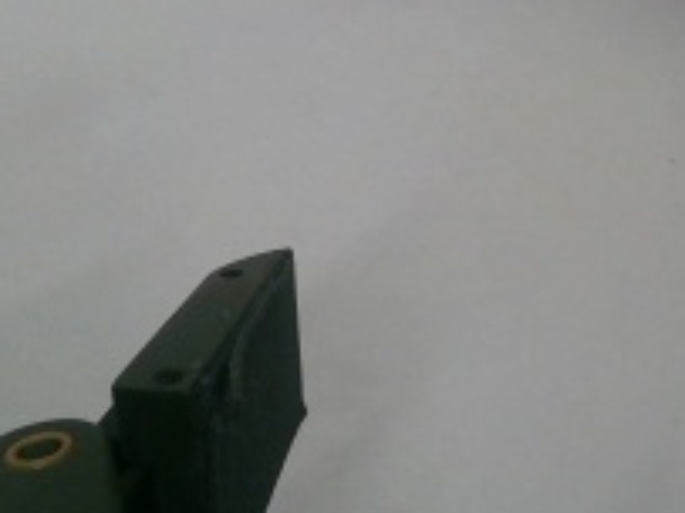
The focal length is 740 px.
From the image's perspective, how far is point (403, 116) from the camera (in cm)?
21.9

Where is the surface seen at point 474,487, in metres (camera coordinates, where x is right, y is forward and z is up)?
(0.030, 0.163, -0.053)

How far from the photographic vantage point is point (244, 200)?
189mm

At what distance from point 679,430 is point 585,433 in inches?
1.19

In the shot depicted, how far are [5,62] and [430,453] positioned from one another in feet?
0.46

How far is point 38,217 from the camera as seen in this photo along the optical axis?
173 millimetres

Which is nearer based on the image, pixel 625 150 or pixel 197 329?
pixel 197 329

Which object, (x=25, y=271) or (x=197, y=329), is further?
(x=25, y=271)

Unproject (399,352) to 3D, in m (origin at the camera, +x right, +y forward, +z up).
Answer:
(0.014, 0.177, -0.023)

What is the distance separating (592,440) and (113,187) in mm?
132

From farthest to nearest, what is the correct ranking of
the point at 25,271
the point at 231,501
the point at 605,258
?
the point at 605,258 → the point at 25,271 → the point at 231,501

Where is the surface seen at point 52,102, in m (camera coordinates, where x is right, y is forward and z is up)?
(-0.069, 0.190, 0.037)

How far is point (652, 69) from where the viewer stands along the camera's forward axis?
26.5 centimetres

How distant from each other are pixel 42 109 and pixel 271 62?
0.06 meters

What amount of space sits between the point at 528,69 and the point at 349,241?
0.332ft

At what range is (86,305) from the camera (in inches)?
6.50

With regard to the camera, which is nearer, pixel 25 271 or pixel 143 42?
pixel 25 271

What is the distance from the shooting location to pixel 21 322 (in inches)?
6.29

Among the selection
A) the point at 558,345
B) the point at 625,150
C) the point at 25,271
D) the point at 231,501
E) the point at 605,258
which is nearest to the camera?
the point at 231,501

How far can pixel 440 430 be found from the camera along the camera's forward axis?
0.17m

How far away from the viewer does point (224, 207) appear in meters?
0.19

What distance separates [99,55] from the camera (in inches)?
7.95

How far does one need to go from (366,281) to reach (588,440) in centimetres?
6.9
